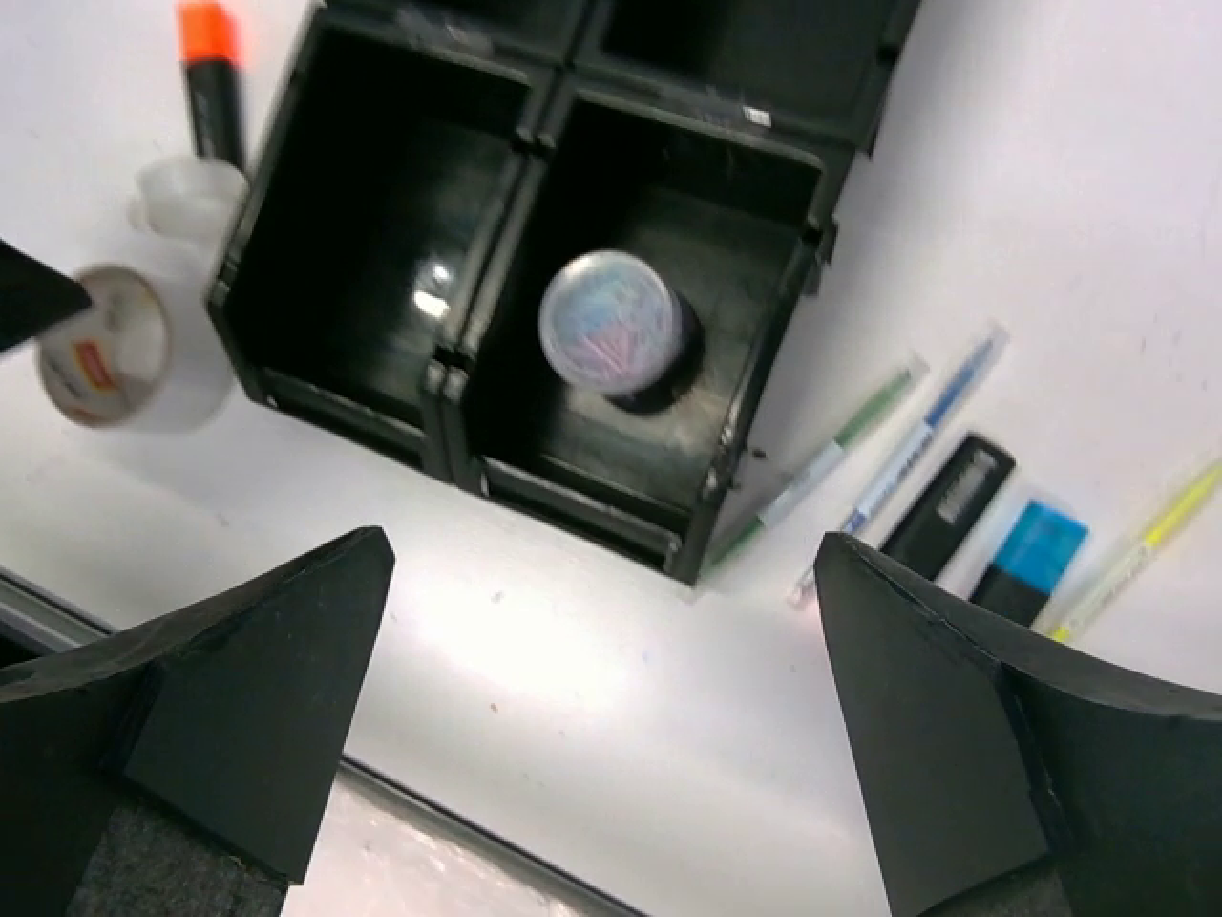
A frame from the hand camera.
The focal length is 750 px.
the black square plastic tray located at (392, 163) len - 17.6 centimeters
